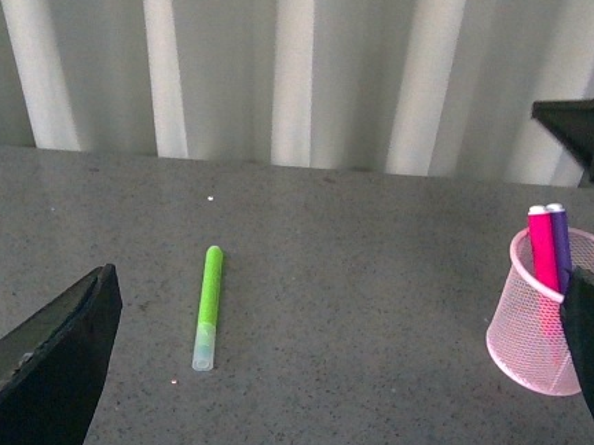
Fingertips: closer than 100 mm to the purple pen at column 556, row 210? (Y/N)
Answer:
N.
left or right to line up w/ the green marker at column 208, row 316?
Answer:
Left.
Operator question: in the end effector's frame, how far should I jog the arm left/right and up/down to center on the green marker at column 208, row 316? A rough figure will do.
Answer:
0.07 m to the left, 0.26 m down.
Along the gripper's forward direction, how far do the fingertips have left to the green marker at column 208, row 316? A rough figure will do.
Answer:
0.25 m.
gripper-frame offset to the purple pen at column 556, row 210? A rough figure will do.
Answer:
0.17 m to the right, 0.13 m down, 0.23 m forward.
